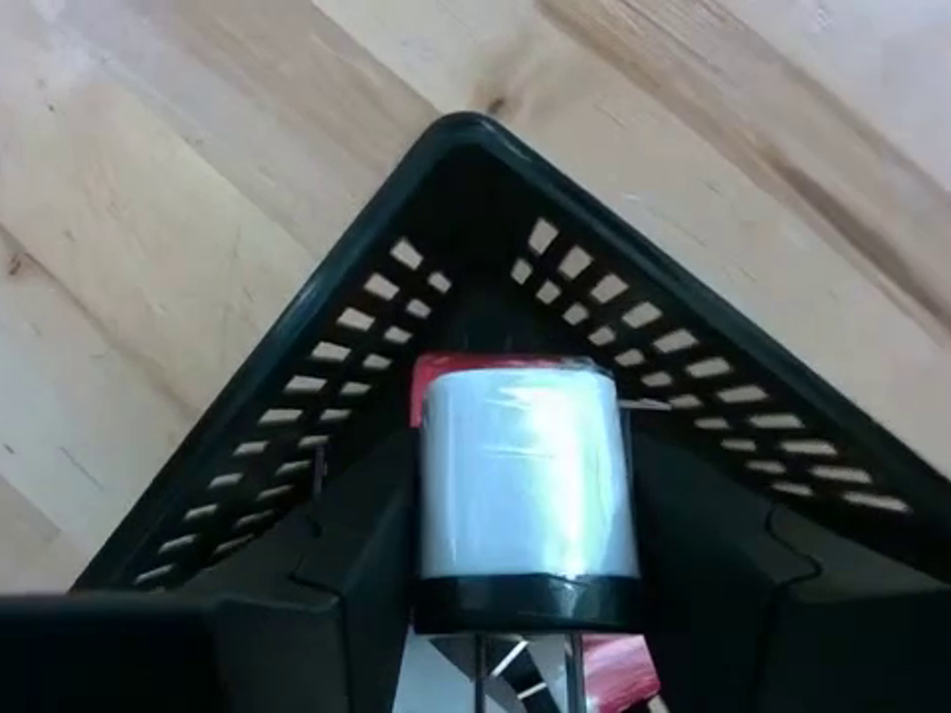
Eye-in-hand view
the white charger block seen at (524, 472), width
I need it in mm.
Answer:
Around 28 mm.
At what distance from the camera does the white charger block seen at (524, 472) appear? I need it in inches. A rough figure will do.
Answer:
Around 3 in.
